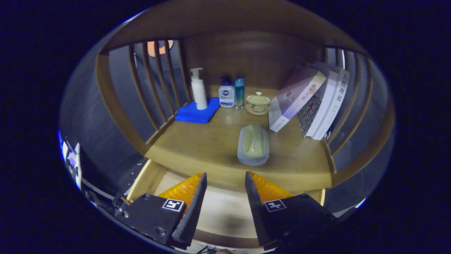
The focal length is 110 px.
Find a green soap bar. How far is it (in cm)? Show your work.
Position in the image: (253, 145)
Endpoints: (242, 140), (266, 141)
Apparent size = sqrt((266 - 242)**2 + (141 - 140)**2) = 24 px
Actual size ~ 5.3 cm
Distance = focal length * actual size / apparent size = 110 * 5.3 / 24 = 24.3 cm
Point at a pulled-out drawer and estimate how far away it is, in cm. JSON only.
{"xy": [146, 180], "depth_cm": 24.1}
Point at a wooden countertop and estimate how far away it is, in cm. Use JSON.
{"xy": [197, 144], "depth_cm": 30.0}
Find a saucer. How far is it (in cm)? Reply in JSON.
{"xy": [252, 112], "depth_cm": 38.6}
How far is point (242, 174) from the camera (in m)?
0.226
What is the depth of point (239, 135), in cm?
32.1
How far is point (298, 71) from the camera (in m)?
0.254
